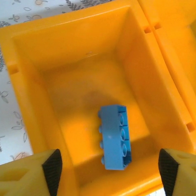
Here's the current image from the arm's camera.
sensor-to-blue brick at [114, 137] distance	15 cm
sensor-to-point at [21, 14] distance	21 cm
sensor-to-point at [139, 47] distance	15 cm
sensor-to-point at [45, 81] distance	19 cm
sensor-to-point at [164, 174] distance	8 cm
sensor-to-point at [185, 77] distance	13 cm
